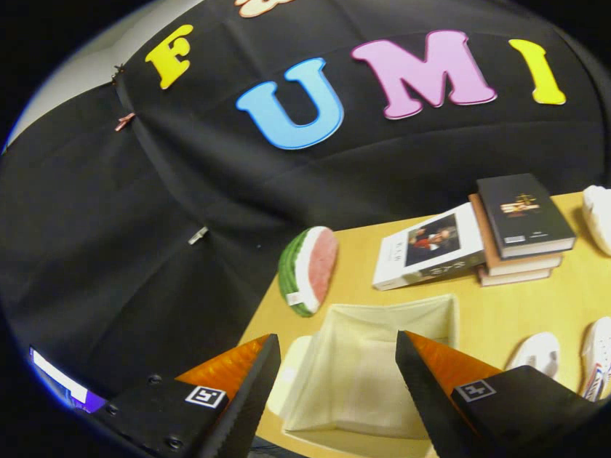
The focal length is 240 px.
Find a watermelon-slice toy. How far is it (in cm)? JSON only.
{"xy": [308, 270], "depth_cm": 60.9}
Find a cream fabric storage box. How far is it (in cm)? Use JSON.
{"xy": [368, 366], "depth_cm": 40.2}
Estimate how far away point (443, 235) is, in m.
0.502
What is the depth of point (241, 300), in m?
1.126
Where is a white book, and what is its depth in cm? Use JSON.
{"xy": [430, 254], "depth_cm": 48.7}
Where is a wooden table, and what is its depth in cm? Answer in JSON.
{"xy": [521, 312], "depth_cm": 34.9}
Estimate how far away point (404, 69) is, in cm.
49.0
